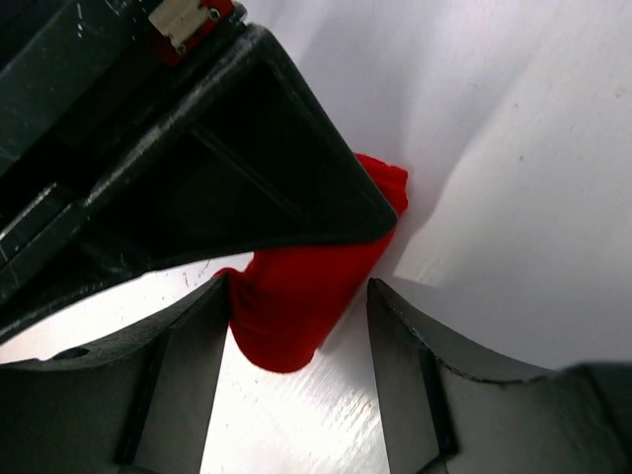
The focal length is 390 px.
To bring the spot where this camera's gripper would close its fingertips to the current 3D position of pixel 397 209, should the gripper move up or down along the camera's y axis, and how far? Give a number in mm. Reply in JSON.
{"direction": "up", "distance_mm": 29}

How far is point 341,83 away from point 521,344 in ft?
0.418

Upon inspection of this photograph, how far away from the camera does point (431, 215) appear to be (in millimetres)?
146

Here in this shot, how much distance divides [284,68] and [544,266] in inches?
4.06

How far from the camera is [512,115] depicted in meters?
0.135

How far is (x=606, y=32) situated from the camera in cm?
12.3

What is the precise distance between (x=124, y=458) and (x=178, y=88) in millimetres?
74

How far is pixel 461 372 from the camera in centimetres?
6.2

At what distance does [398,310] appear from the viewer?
4.18 inches

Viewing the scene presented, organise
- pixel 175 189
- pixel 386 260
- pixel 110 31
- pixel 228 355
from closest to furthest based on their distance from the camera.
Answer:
pixel 110 31
pixel 175 189
pixel 386 260
pixel 228 355

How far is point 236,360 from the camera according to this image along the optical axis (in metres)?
0.189

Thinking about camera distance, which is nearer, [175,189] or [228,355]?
[175,189]

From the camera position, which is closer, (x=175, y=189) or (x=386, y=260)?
(x=175, y=189)

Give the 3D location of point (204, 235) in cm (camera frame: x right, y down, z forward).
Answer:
(-3.0, -0.1, 10.6)

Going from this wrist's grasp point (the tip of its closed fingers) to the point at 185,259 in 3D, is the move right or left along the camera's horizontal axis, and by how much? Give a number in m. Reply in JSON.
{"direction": "left", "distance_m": 0.029}

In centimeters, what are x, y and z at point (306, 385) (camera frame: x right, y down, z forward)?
(-0.3, 6.3, 16.7)

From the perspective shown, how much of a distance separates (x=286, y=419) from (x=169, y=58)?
0.150 meters

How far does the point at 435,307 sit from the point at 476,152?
58 millimetres

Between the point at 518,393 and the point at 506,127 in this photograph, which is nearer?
the point at 518,393

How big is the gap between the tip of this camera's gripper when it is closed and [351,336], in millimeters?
32

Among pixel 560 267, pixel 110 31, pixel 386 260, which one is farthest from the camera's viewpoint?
pixel 386 260

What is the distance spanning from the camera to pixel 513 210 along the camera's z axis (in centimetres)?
13.2

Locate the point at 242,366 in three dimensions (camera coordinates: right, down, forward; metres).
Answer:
(-0.035, 0.062, 0.187)

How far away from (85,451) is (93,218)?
0.046m

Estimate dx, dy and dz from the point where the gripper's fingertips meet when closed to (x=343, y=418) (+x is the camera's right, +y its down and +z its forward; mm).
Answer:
(18, 55, 7)

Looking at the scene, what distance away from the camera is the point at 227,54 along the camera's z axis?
7.8cm

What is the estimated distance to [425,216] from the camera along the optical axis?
147mm
